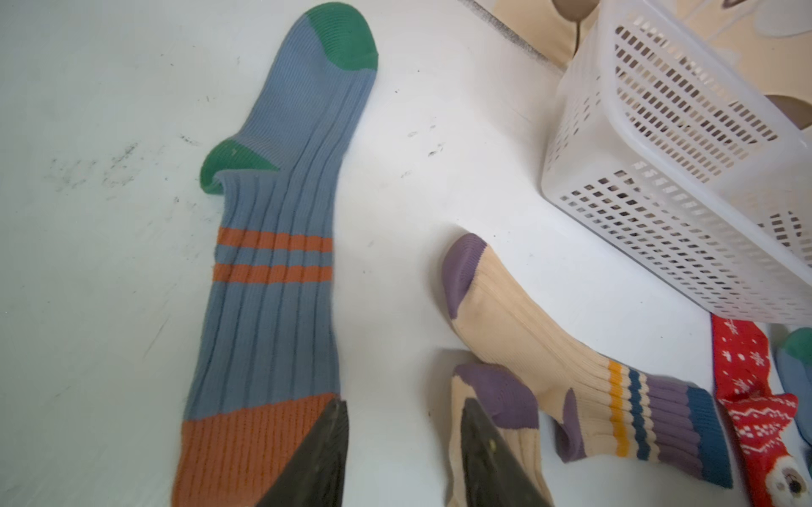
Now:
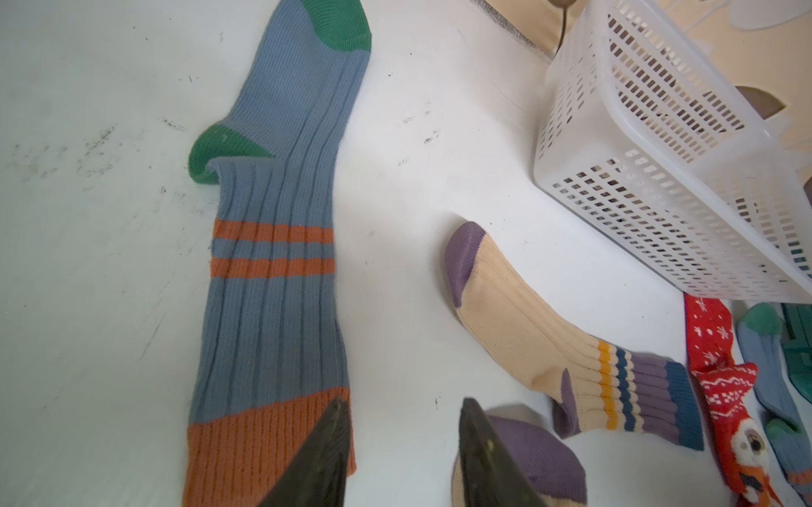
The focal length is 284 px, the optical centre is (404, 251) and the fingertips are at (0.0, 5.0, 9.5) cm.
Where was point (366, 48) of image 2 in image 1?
[373, 67]
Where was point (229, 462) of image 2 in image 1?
[219, 459]
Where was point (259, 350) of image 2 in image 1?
[254, 352]
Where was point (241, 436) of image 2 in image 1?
[231, 435]
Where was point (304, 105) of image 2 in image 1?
[310, 122]
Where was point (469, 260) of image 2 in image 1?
[469, 271]
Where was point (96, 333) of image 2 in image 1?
[105, 331]
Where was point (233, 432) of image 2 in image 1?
[224, 430]
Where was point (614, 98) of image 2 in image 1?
[617, 110]
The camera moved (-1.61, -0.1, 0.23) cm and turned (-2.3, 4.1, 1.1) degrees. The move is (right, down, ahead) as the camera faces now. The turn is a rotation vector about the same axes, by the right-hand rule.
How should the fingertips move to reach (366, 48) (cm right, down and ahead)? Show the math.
Match in image 1: (373, 67)
Lens distortion: small
Without the rotation = (373, 67) rotated by (2.3, -4.1, -1.1) degrees = (347, 49)
Shift in x = 347 − 366 = -19 px
Pixels from centre = 347 − 404 = -57 px
Depth = (focal length × move right − pixels from centre × move ahead) ÷ shift = (284 × (-1.61) − (-57) × 0.23) ÷ (-19) = (-457.24 − (-13.11)) ÷ (-19) = -444.13 ÷ (-19) = 23.4 cm
Right of the camera ≈ -3.1 cm
Down from the camera ≈ -15.7 cm
Offset = (right, down, depth) − fingertips = (-3.1, -15.7, 23.4) − (0.0, 5.0, 9.5) = (-3.1, -20.7, 13.9) cm
Between the fingers? no
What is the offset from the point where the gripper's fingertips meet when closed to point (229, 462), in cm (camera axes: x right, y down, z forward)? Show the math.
Match in image 1: (219, 459)
Lens distortion: small
Without the rotation = (219, 459) rotated by (2.3, -4.1, -1.1) degrees = (199, 455)
Shift in x = 199 − 229 = -30 px
Pixels from centre = 199 − 404 = -205 px
Depth = (focal length × move right − pixels from centre × move ahead) ÷ shift = (284 × (-1.61) − (-205) × 0.23) ÷ (-30) = (-457.24 − (-47.15)) ÷ (-30) = -410.09 ÷ (-30) = 13.7 cm
Right of the camera ≈ -8.5 cm
Down from the camera ≈ 9.6 cm
Offset = (right, down, depth) − fingertips = (-8.5, 9.6, 13.7) − (0.0, 5.0, 9.5) = (-8.5, 4.6, 4.2) cm
Between the fingers? no
